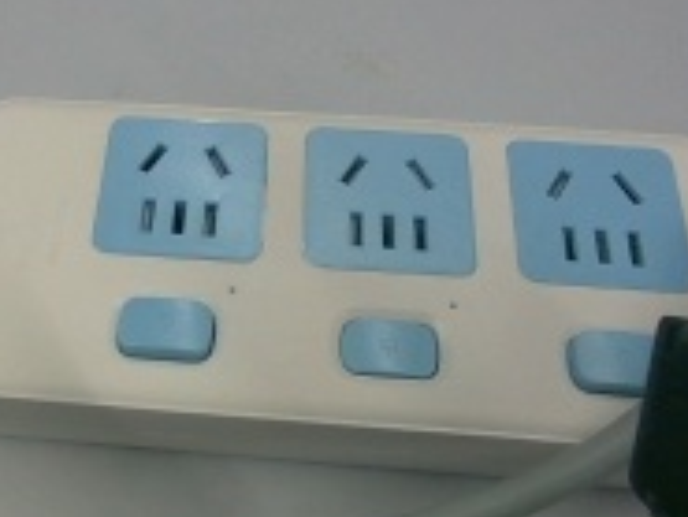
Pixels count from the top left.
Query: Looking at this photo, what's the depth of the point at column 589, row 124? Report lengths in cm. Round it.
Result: 22 cm
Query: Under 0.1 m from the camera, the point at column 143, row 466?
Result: no
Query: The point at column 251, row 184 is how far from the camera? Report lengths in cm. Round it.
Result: 17 cm
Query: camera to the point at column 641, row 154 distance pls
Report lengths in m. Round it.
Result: 0.18 m
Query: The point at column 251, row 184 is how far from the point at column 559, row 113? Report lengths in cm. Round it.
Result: 10 cm
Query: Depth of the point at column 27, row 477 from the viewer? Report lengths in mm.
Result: 158 mm
